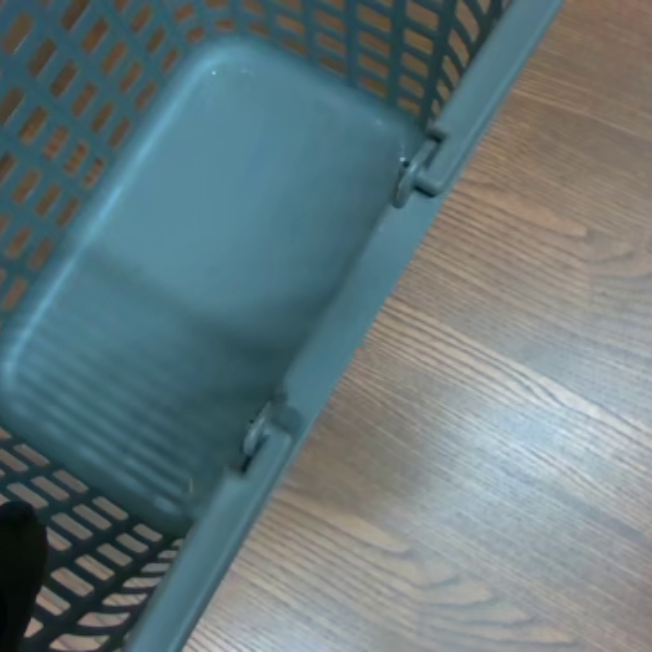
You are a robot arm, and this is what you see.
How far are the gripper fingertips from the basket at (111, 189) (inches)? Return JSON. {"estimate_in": 17.6}
